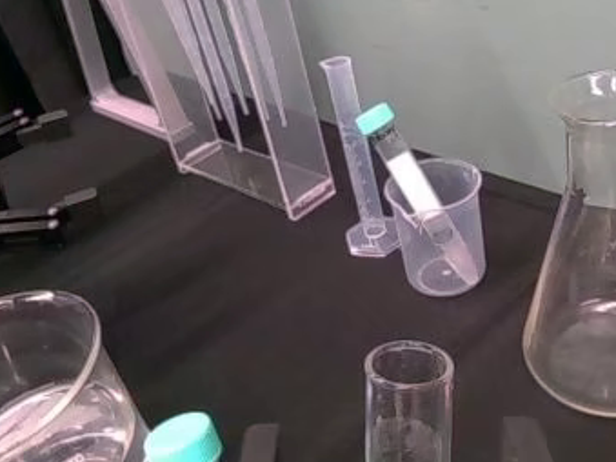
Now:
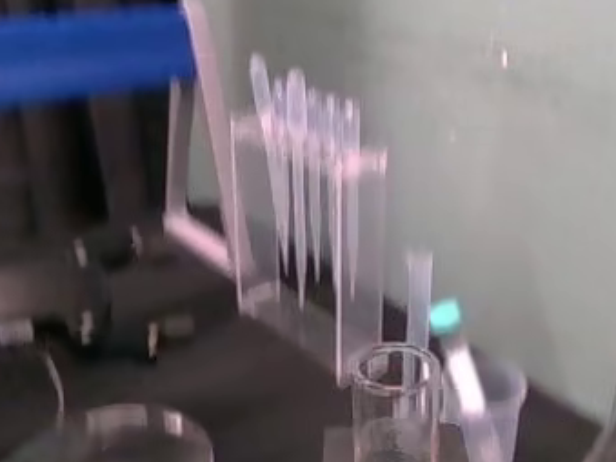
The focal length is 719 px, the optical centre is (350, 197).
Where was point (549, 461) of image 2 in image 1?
[527, 252]
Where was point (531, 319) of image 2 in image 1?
[506, 117]
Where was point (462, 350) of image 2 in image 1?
[404, 154]
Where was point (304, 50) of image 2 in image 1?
out of view
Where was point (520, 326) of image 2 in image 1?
[497, 128]
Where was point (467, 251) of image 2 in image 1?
[427, 62]
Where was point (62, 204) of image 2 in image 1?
out of view
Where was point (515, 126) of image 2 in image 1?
out of view
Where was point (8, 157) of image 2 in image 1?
out of view
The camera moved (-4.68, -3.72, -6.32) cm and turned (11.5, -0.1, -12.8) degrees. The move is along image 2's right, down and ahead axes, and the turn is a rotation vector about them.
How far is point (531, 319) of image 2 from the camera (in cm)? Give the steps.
Match in image 1: (506, 117)
Lens distortion: small
Without the rotation = (506, 117) rotated by (-11.5, 0.1, 12.8) degrees = (505, 297)
Shift in x = 505 - 531 = -26 px
Pixels from centre = 505 - 350 = 155 px
Depth = (focal length * move right - pixels from centre * move ahead) / shift = (719 * (-4.68) - 155 * (-6.32)) / (-26) = (-3364.92 - (-979.6)) / (-26) = -2385.32 / (-26) = 91.7 cm
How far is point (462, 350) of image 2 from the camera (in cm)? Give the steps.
Match in image 1: (404, 154)
Lens distortion: small
Without the rotation = (404, 154) rotated by (-11.5, 0.1, 12.8) degrees = (398, 311)
Shift in x = 398 - 462 = -64 px
Pixels from centre = 398 - 350 = 48 px
Depth = (focal length * move right - pixels from centre * move ahead) / shift = (719 * (-4.68) - 48 * (-6.32)) / (-64) = (-3364.92 - (-303.36)) / (-64) = -3061.56 / (-64) = 47.8 cm
